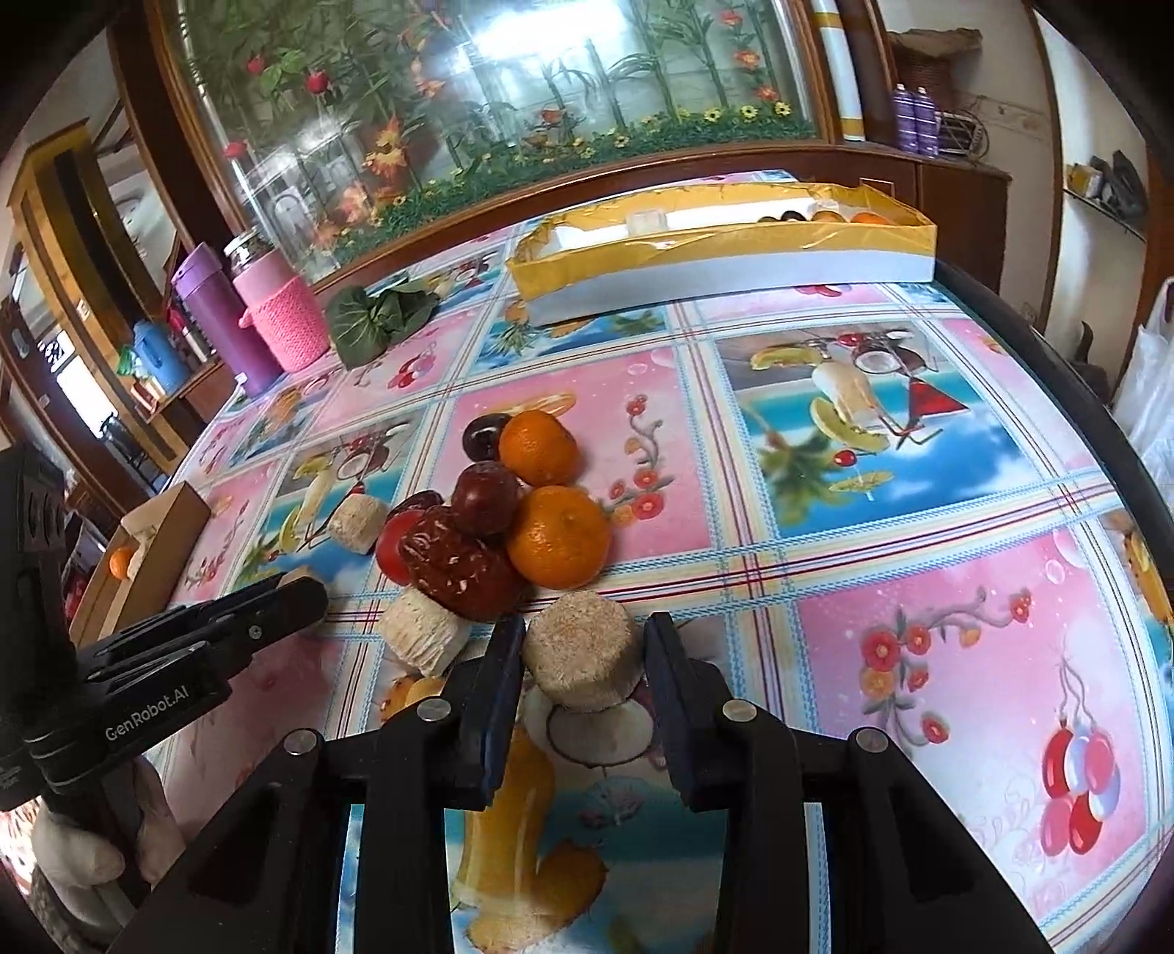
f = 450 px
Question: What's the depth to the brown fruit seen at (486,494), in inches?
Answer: 4.9 in.

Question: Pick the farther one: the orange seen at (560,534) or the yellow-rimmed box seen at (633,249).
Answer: The yellow-rimmed box.

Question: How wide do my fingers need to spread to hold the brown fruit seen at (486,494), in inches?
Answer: 0.7 in.

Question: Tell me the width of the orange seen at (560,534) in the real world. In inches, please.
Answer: 1.2 in.

